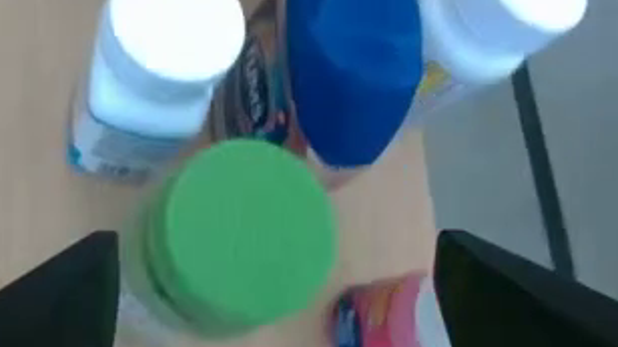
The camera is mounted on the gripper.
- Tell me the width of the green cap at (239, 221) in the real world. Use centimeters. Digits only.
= 4.4
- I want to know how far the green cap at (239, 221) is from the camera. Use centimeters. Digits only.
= 14.7
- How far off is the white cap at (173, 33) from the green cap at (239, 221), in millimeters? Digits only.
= 59
